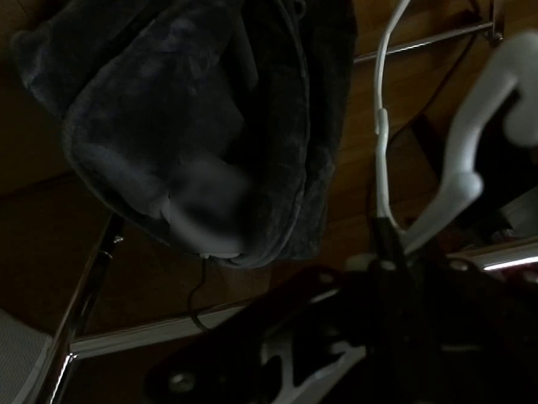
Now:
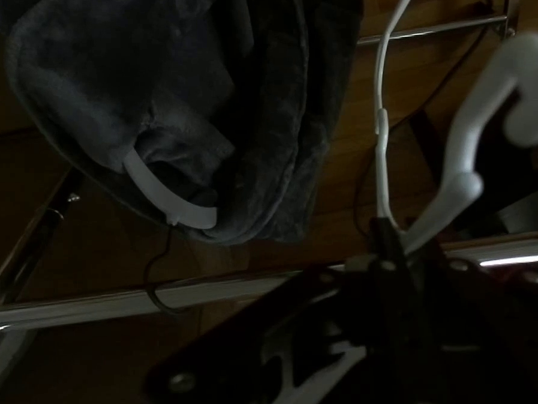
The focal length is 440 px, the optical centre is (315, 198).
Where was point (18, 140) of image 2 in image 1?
[57, 185]
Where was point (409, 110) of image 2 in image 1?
[409, 116]
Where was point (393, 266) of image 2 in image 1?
on the gripper
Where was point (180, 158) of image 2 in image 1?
[206, 199]
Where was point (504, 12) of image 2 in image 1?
[490, 18]
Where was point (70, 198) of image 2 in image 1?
[115, 240]
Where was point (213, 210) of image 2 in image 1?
[237, 240]
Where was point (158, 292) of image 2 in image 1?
[199, 316]
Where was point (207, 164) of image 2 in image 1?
[228, 200]
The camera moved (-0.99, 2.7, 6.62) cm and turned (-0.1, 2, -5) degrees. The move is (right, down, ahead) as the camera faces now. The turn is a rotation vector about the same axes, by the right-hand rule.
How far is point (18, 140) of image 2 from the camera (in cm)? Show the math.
In image 1: (57, 185)
Lens distortion: small
Without the rotation = (57, 185) rotated by (0.1, -2, 5) degrees = (38, 160)
Parallax in x = 38 − 18 = 20 px
Pixels from centre = 38 − 315 = -277 px
Depth = (focal length × move right − pixels from centre × move ahead) ÷ parallax = (440 × (-0.99) − (-277) × 6.62) ÷ 20 = (-435.6 − (-1833.74)) ÷ 20 = 1398.14 ÷ 20 = 69.9 cm
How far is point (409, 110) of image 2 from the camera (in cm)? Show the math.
In image 1: (409, 116)
Lens distortion: small
Without the rotation = (409, 116) rotated by (0.1, -2, 5) degrees = (400, 124)
Parallax in y = 124 − 110 = 14 px
Pixels from centre = 124 − 198 = -74 px
Depth = (focal length × move down − pixels from centre × move ahead) ÷ parallax = (440 × 2.7 − (-74) × 6.62) ÷ 14 = (1188 − (-489.88)) ÷ 14 = 1677.88 ÷ 14 = 119.8 cm
